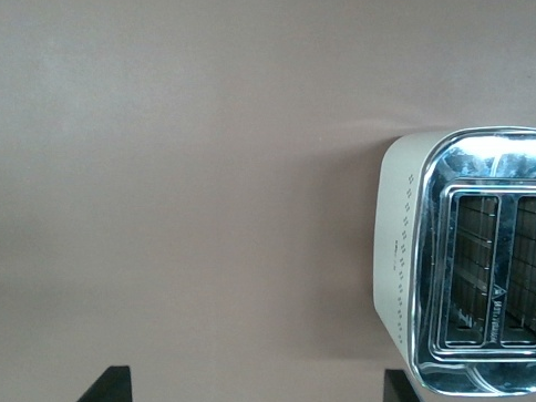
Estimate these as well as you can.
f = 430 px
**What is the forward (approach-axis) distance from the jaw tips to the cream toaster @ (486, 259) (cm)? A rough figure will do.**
22 centimetres

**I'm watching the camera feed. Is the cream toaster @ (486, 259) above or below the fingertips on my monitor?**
above

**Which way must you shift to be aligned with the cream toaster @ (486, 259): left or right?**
right

